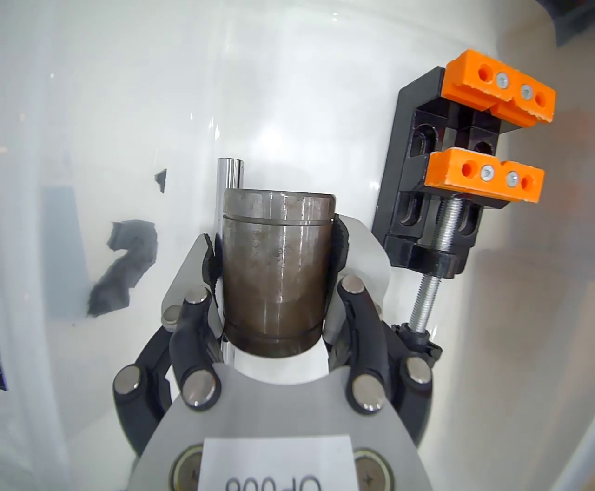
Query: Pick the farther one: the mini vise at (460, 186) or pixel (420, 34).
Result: pixel (420, 34)
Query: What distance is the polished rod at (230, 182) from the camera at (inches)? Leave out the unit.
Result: 4.8
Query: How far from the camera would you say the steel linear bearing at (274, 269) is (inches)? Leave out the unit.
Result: 3.5
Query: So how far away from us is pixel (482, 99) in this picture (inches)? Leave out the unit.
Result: 3.9
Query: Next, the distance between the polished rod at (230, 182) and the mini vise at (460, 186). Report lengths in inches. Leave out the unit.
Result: 4.4
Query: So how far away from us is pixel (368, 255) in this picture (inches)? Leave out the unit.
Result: 3.7
